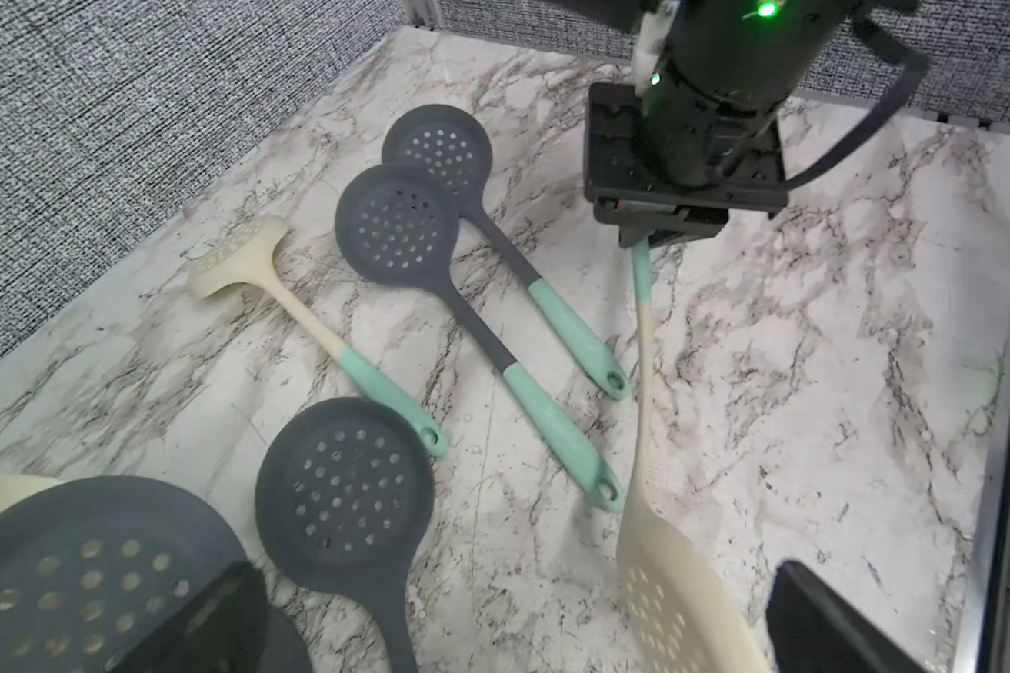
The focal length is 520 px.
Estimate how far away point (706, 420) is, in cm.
31.9
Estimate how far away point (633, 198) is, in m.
0.27
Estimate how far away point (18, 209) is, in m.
0.47
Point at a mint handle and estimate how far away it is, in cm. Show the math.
Location: (353, 358)
Edge pixels: (341, 353), (447, 449)
Apparent size = sqrt((447 - 341)**2 + (449 - 353)**2) = 143 px
Actual size ~ 10.3 cm
Depth = focal length * actual size / apparent size = 520 * 10.3 / 143 = 37.5 cm
